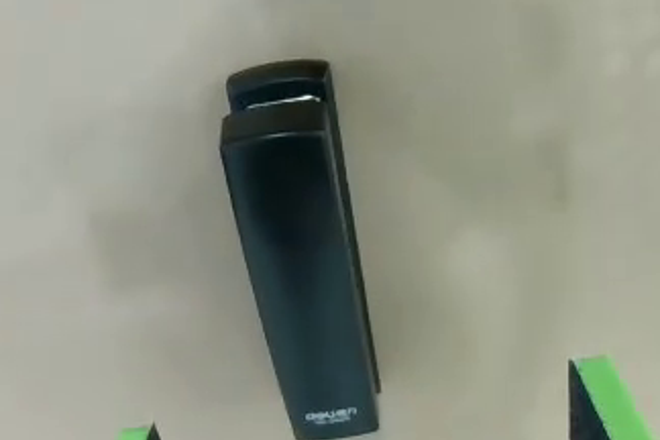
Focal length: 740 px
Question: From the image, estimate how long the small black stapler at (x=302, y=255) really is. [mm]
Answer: Looks like 120 millimetres.

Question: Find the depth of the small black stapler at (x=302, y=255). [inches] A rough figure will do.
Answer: I'd say 8 inches.

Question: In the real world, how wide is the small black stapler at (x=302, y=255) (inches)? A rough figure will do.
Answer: 1 inch, roughly.

